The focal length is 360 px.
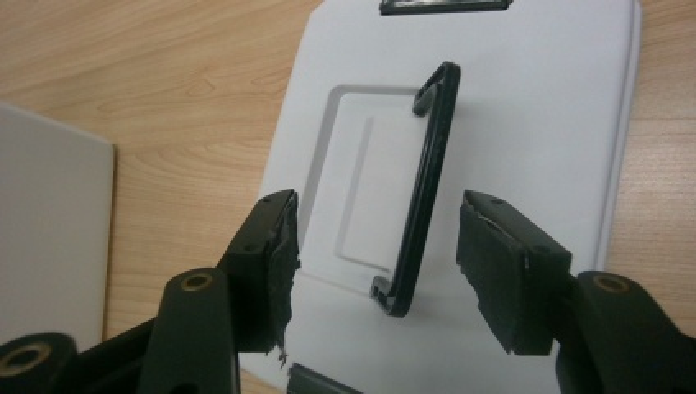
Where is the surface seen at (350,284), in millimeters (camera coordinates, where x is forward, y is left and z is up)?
(187, -2, -46)

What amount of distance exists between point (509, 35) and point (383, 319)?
156 mm

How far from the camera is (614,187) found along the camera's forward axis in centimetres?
16.2

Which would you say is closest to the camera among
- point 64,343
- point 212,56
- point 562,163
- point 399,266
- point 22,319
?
point 64,343

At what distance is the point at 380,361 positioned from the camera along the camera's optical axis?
0.559 feet

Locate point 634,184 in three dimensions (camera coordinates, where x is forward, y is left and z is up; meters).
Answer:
(0.166, -0.134, 0.006)

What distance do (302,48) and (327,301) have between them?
0.510 feet

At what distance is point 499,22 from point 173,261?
271mm

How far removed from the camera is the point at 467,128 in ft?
0.602

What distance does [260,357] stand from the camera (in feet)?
0.642

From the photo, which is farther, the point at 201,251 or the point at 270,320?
the point at 201,251

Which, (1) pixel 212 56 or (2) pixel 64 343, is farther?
(1) pixel 212 56

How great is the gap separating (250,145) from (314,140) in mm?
75

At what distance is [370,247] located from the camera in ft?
0.617

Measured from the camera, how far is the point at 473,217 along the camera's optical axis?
94mm

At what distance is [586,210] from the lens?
0.162 meters

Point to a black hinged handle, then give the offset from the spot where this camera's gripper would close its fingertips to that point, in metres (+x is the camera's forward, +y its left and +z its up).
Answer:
(422, 192), offset (0.026, -0.020, 0.008)

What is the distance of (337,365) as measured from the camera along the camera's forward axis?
17.8 centimetres
